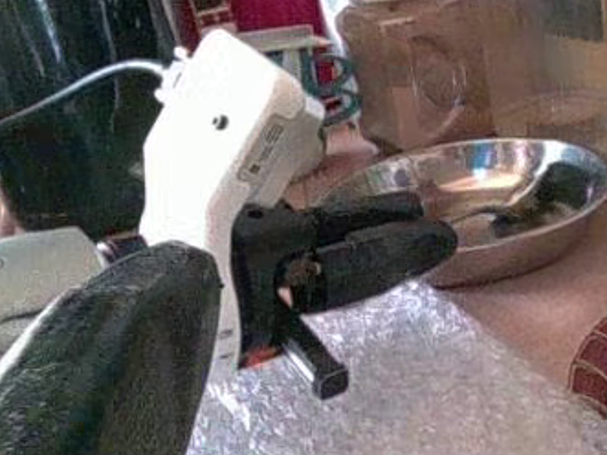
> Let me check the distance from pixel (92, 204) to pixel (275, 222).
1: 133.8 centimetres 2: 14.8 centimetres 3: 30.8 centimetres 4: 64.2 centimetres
3
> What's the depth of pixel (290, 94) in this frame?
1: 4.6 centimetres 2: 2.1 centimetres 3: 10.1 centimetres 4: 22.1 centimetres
4
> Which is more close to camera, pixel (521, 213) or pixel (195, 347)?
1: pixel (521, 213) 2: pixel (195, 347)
2
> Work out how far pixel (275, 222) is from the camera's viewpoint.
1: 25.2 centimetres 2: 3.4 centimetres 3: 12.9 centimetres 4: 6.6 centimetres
1
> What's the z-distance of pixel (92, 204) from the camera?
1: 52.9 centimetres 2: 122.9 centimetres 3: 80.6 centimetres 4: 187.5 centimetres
1
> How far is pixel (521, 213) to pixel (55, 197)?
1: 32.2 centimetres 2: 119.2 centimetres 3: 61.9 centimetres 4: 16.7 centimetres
1
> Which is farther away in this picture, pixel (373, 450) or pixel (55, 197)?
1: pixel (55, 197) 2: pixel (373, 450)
1
